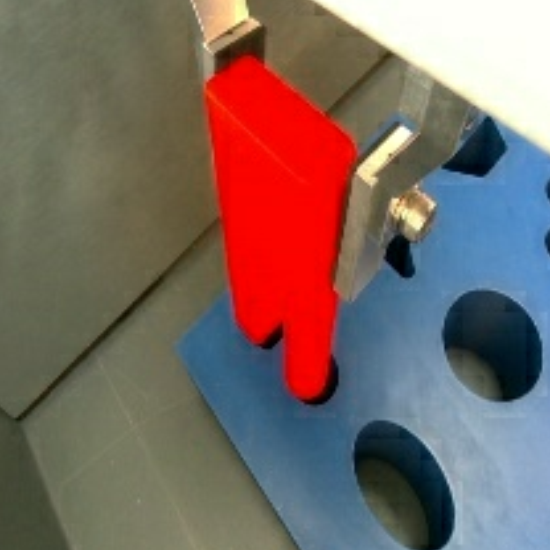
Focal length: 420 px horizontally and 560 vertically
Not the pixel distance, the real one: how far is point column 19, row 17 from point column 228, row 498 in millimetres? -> 239 mm
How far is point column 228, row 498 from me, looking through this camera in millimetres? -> 224 mm
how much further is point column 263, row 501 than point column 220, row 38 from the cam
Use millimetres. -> 82 mm
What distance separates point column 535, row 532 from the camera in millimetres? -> 158 mm
